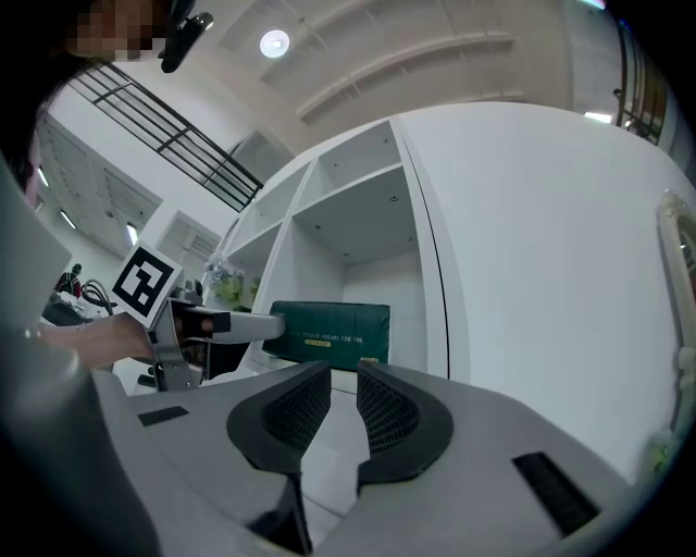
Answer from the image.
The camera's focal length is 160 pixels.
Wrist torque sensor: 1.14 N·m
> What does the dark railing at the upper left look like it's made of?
It looks like it's made of metal.
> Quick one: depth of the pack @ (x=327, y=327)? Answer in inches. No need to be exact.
7 in
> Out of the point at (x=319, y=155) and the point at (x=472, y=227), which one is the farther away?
The point at (x=319, y=155)
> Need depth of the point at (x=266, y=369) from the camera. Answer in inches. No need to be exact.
8 in
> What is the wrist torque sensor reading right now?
The wrist torque sensor reads 1.14 N·m.
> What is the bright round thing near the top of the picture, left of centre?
It is a round ceiling light.
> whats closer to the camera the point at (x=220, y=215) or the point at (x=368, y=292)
The point at (x=368, y=292)
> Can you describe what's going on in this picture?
A wide fisheye view looks past a gripper's dark ridged fingers towards a white shelving unit, with a green box in front of them. Another gripper device with a black and white square marker reaches in from the left, near someone's arm. Behind are white walls, a high ceiling with lights and an upper level with a dark railing.
